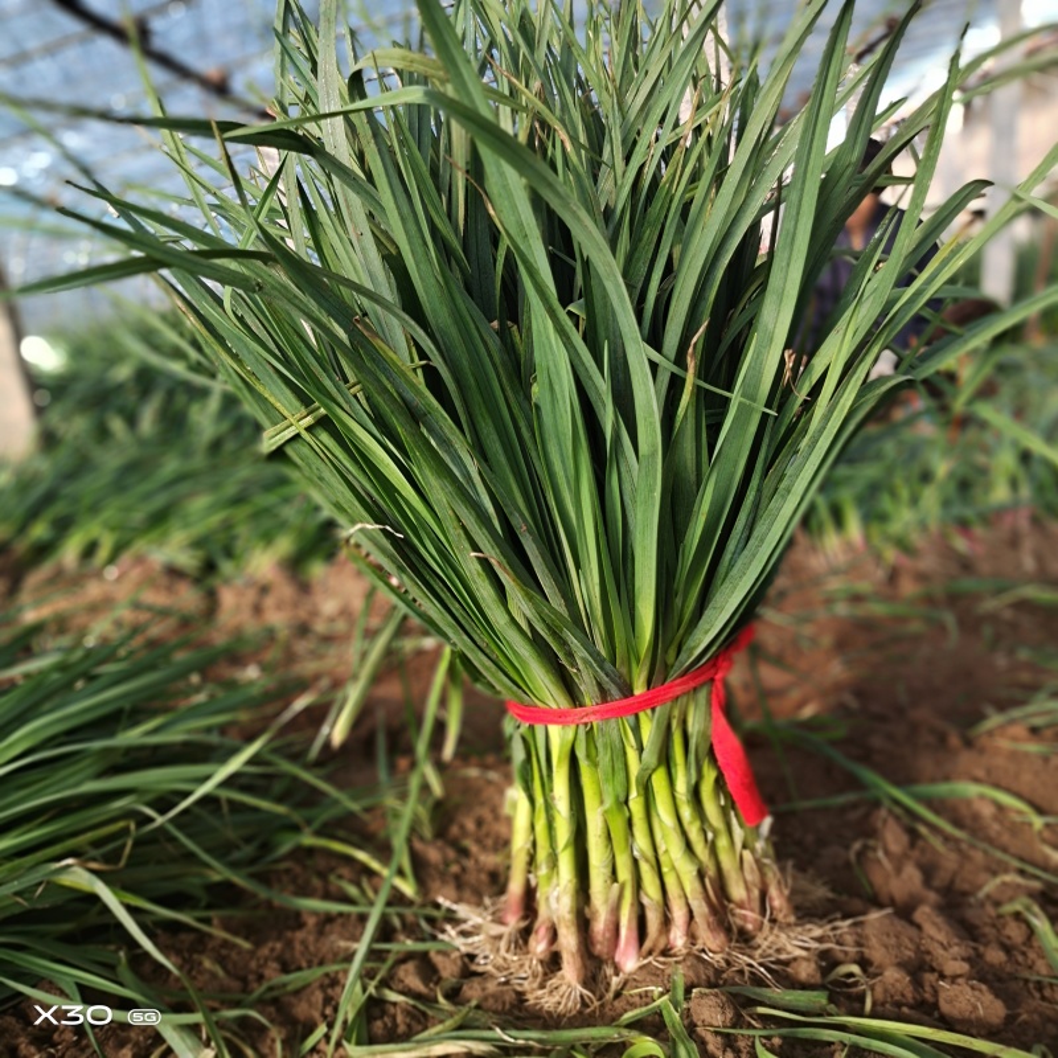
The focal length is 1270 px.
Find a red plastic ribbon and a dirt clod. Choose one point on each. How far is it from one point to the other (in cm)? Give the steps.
Red plastic ribbon: at (665, 694), depth ≈ 36.4 cm
Dirt clod: at (971, 1007), depth ≈ 36.8 cm
Difference in the image plane ≈ 12.7 cm
Depth difference = 36.8 − 36.4 = 0.4 cm
Straight-line distance = √(difference in the image plane² + depth difference²) = √(12.7² + 0.4²) = 12.7 cm
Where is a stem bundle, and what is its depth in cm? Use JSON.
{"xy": [634, 840], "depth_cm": 38.1}
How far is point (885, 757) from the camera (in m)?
0.520
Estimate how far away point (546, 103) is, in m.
0.347
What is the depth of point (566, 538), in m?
0.352
